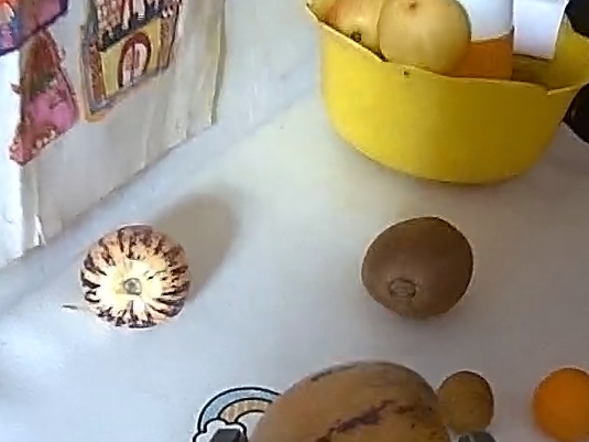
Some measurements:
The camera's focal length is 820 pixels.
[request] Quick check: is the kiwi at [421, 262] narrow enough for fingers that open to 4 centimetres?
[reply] No
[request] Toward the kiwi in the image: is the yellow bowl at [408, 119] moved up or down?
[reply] Down
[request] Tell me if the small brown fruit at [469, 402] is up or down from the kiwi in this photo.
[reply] Down
